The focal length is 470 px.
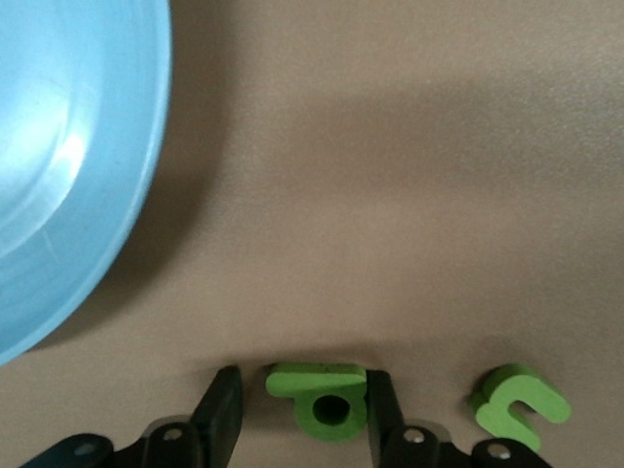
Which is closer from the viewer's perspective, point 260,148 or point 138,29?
point 138,29

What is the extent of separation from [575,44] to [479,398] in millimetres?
112

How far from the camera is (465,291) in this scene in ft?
0.479

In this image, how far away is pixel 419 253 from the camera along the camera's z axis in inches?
5.71

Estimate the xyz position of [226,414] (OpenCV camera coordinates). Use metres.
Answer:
(-0.026, 0.054, 0.141)

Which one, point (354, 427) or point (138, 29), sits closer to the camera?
point (138, 29)

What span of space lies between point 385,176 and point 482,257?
39 millimetres

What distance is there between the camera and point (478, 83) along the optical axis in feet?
0.443

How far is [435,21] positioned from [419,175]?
4.5 centimetres

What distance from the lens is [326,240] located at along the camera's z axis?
5.77 inches

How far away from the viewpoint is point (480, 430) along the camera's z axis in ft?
0.505

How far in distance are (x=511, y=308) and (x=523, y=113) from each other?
0.060 m

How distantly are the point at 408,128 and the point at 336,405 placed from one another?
9.1 centimetres

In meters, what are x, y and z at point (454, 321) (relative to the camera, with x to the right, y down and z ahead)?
(0.046, 0.028, 0.148)

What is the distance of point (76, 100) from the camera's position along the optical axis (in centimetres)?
14.1

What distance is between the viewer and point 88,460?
106 millimetres

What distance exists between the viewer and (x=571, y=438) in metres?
0.152

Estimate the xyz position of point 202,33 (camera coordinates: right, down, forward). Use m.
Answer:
(-0.032, -0.059, 0.138)

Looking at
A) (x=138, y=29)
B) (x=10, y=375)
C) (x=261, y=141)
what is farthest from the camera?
(x=10, y=375)

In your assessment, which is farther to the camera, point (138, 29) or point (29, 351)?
point (29, 351)

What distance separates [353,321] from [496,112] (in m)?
0.078

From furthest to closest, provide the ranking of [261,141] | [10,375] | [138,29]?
[10,375]
[261,141]
[138,29]

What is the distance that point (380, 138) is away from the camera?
14.0 centimetres
